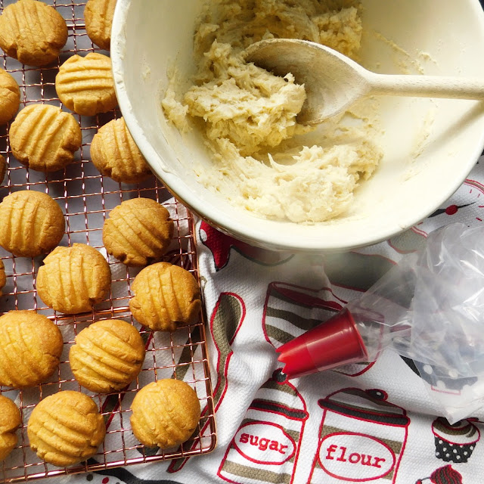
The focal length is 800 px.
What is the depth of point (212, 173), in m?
0.455
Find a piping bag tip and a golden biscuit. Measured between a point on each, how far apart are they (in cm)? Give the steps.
Piping bag tip: pixel (324, 347), depth: about 47.3 cm
Golden biscuit: pixel (66, 428), depth: about 45.9 cm
Difference in the image plane: about 15.7 cm
Depth difference = 47.3 - 45.9 = 1.4 cm
Straight-line distance = sqrt(difference in the image plane^2 + depth difference^2) = sqrt(15.7^2 + 1.4^2) = 15.8 cm
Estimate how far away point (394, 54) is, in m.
0.465
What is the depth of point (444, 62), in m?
0.439
